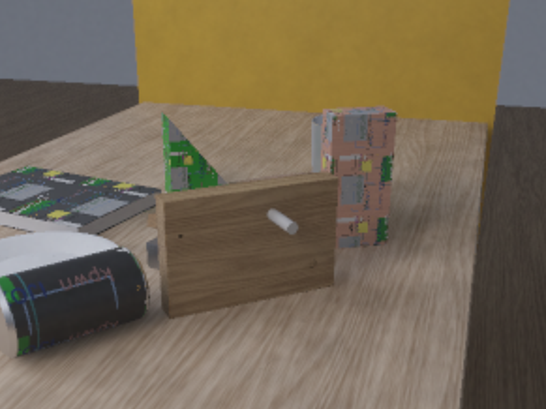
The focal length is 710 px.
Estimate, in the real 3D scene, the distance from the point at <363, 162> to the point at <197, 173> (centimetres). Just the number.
26.1
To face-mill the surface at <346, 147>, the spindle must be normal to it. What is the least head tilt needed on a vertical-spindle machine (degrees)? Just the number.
90
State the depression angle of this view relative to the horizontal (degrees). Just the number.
19
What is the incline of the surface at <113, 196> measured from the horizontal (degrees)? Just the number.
0
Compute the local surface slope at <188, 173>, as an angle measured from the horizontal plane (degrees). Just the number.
90
